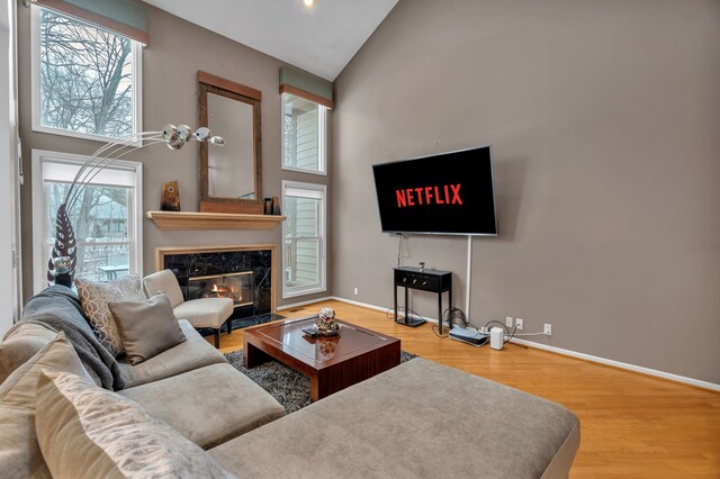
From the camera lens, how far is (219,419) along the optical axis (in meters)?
1.43

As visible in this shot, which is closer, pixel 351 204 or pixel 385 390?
pixel 385 390

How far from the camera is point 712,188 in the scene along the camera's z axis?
8.75ft

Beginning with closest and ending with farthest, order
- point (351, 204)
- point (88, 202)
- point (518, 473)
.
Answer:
point (518, 473), point (88, 202), point (351, 204)

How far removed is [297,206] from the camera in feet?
17.7

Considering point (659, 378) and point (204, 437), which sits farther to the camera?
point (659, 378)

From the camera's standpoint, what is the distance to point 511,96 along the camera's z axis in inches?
145

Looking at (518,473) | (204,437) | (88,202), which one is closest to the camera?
(518,473)

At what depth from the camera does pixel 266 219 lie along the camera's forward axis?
181 inches

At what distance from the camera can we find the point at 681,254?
2.81 m

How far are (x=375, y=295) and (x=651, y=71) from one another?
388 centimetres

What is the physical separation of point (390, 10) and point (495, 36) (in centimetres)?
175

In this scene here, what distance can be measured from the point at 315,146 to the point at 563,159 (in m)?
3.61

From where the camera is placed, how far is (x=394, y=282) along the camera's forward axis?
14.8 feet

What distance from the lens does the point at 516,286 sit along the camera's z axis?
145 inches

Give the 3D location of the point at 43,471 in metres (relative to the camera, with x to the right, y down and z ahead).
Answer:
(-0.64, 0.47, 0.68)

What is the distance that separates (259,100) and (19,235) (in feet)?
9.83

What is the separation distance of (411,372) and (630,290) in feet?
8.12

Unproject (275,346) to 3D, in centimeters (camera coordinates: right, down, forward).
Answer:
(-65, 82, 258)

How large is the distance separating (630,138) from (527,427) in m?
2.90

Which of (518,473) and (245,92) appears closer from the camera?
(518,473)

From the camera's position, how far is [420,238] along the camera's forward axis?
4.55 meters

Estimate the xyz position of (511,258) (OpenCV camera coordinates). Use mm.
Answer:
(1672, 205, 3729)
